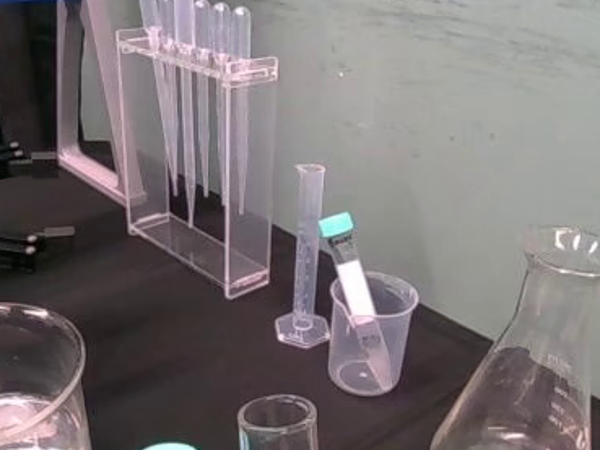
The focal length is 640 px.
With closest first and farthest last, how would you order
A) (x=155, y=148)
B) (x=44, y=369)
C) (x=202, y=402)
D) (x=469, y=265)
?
(x=44, y=369), (x=202, y=402), (x=155, y=148), (x=469, y=265)

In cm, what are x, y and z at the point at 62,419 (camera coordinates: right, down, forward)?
(-9.3, 7.7, 24.2)

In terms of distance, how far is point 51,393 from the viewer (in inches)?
11.27

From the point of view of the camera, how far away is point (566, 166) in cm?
69.4

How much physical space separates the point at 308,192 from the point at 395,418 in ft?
0.521

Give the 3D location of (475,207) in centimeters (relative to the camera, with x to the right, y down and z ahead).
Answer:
(21.2, -2.1, 79.3)

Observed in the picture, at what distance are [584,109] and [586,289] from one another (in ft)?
1.417

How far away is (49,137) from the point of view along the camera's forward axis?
947mm

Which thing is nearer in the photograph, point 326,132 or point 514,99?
point 514,99

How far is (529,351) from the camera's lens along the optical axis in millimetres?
312

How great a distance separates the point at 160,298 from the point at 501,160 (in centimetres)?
43.5

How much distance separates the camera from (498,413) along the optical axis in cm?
32.4

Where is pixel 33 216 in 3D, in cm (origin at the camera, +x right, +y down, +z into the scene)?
(-27.6, -0.8, 64.7)

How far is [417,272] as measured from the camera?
0.892 metres

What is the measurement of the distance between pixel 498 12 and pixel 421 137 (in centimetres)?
17.6

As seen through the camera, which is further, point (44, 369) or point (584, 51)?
point (584, 51)

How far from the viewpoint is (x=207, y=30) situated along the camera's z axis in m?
0.489

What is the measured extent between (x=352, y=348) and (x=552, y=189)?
0.400m

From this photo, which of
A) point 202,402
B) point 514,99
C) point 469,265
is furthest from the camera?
point 469,265

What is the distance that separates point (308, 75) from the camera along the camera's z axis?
3.147 feet

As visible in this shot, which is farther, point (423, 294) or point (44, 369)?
point (423, 294)

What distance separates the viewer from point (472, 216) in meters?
0.798

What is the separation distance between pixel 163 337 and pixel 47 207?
0.910 feet
